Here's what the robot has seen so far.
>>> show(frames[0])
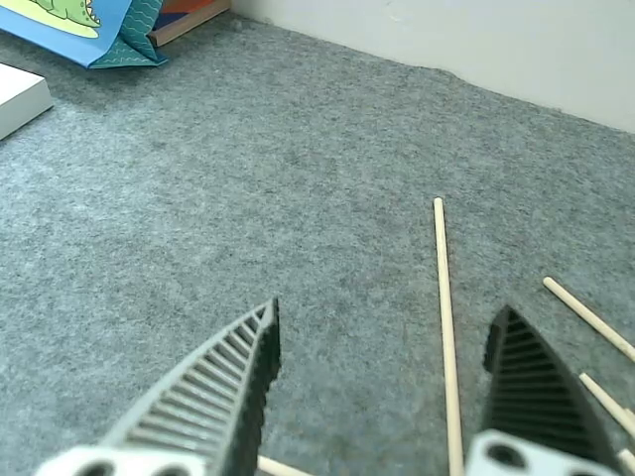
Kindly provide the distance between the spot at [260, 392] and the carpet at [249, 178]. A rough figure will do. 21 centimetres
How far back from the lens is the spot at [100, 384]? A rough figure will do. 20 centimetres
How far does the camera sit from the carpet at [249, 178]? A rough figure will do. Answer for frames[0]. 30 centimetres
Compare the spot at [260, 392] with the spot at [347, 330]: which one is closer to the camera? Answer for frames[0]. the spot at [260, 392]
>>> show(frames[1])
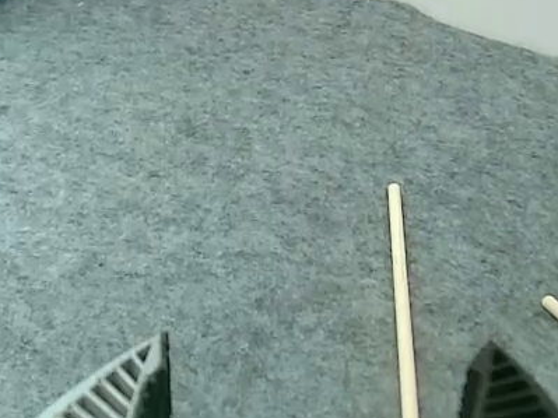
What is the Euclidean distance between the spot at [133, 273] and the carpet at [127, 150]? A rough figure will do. 8 centimetres
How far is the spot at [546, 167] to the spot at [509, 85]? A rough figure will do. 7 centimetres
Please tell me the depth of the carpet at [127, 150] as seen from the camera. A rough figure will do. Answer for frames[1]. 30 centimetres
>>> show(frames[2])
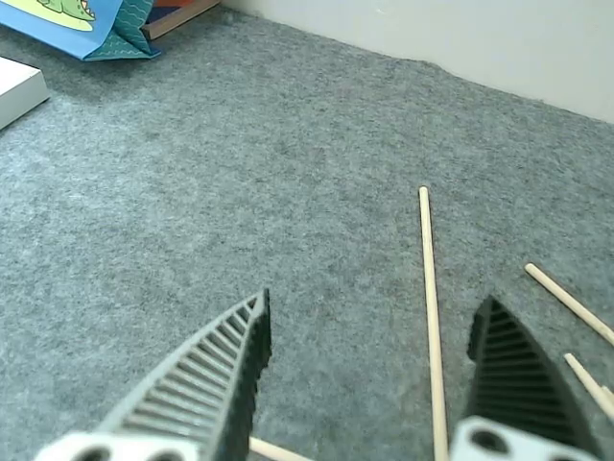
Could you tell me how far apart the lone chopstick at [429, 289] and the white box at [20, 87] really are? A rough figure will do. 30 centimetres
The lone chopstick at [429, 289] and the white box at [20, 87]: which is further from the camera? the white box
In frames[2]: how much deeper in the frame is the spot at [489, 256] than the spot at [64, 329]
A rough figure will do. 6 centimetres
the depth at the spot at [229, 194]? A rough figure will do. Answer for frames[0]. 29 centimetres
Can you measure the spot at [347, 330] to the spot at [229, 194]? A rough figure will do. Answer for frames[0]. 12 centimetres
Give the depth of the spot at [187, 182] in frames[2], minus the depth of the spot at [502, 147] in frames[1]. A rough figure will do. -6 centimetres
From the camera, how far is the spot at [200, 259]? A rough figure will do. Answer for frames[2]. 24 centimetres
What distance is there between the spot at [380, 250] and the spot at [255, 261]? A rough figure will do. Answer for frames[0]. 7 centimetres
